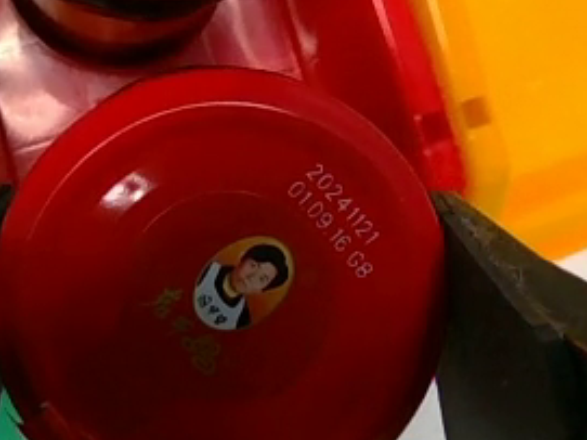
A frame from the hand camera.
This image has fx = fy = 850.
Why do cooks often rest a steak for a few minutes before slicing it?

Resting helps the meat hold on to its juices when it is cut.

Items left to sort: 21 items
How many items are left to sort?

There are 21 items left to sort.

camera to the point at (217, 289) distance pls

118 mm

I want to know how far the spot at pixel (167, 172) is from the camera.

113 mm

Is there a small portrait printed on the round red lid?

Yes, there is.

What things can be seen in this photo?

A round red lid with a portrait and printed numbers, a dark gripper finger, a red plastic surface, a yellow-orange plastic object, and part of another round dark red object.

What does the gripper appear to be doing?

Picking up or placing a red-lidded item

Is the spot at pixel (460, 128) nearer to the point the photo was taken from than the spot at pixel (384, 386)?

nope

